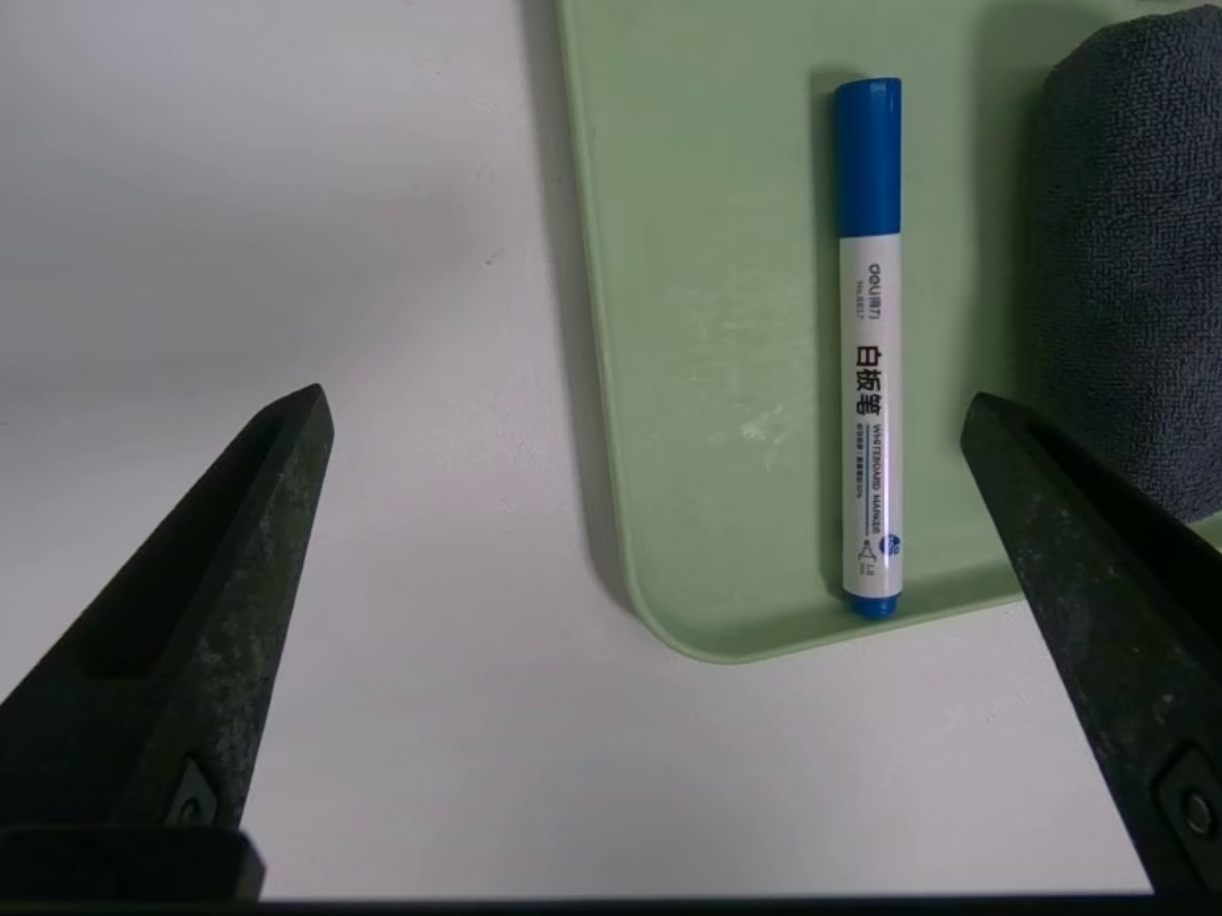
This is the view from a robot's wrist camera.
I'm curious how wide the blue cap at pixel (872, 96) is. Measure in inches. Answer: Somewhere near 0.6 inches.
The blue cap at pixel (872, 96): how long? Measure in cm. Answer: I make the blue cap at pixel (872, 96) about 3.7 centimeters.
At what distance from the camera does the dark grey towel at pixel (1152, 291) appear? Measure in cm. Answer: I'd say 20.7 centimeters.
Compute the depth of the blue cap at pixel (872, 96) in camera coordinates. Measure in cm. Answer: 20.8 centimeters or so.
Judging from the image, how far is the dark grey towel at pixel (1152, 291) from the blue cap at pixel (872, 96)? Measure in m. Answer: roughly 0.084 meters
